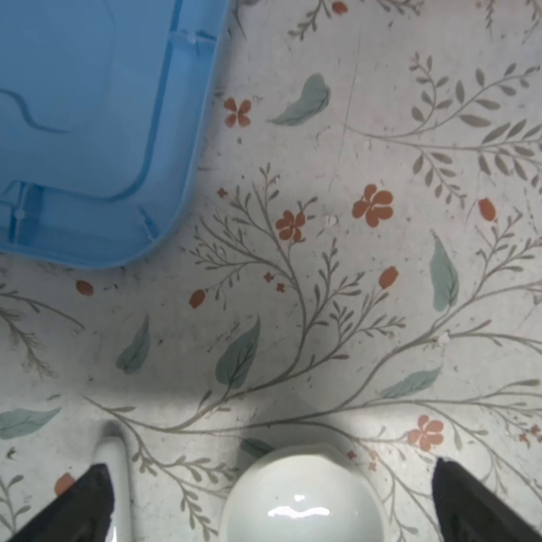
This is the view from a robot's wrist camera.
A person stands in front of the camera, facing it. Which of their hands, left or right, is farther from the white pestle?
Left.
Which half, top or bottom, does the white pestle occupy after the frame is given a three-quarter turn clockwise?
Bottom.
